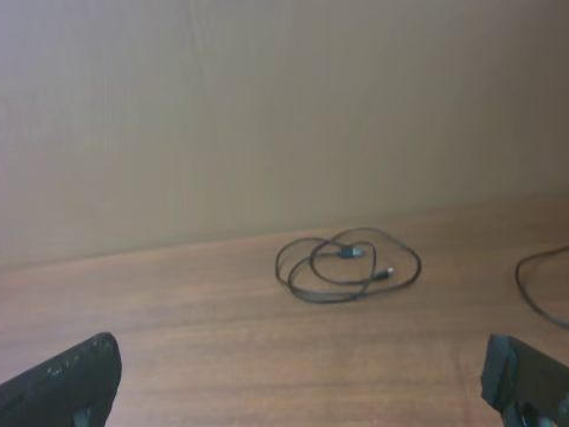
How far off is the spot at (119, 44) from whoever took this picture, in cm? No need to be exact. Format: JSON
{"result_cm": 59}

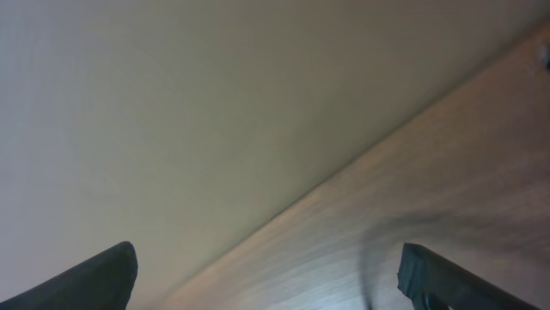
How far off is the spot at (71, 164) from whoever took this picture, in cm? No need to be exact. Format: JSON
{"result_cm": 35}

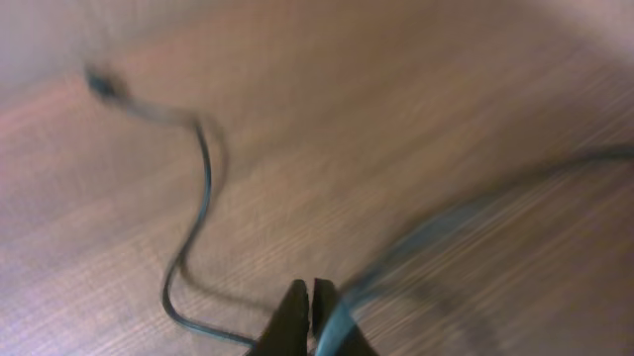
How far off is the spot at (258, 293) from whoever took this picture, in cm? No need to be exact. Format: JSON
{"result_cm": 17}

